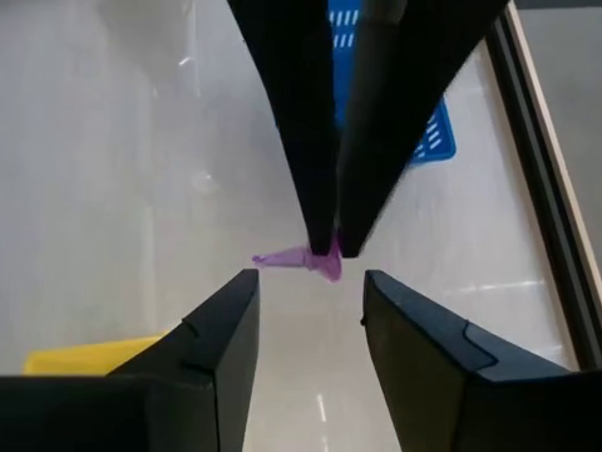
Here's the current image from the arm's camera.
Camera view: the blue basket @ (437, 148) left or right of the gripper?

right

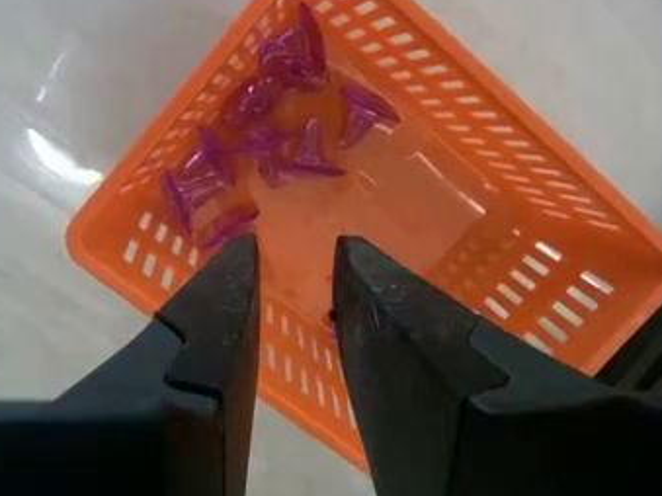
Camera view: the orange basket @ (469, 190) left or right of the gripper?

right

